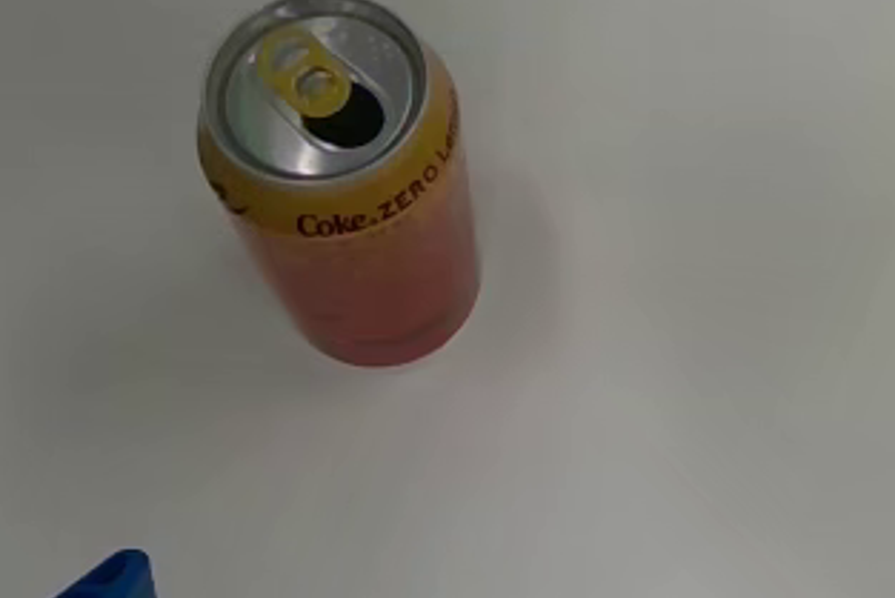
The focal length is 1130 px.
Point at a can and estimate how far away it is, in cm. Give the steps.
Pixel: (341, 158)
Edge pixels: (219, 196), (463, 164)
Span in the image = √((463 − 219)² + (196 − 164)²) = 246 px
Real span ≈ 6.0 cm
Depth = focal length × real span ÷ span in the image = 1130 × 6.0 ÷ 246 = 27.6 cm
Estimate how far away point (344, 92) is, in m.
0.269
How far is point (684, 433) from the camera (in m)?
0.361
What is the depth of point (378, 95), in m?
0.270
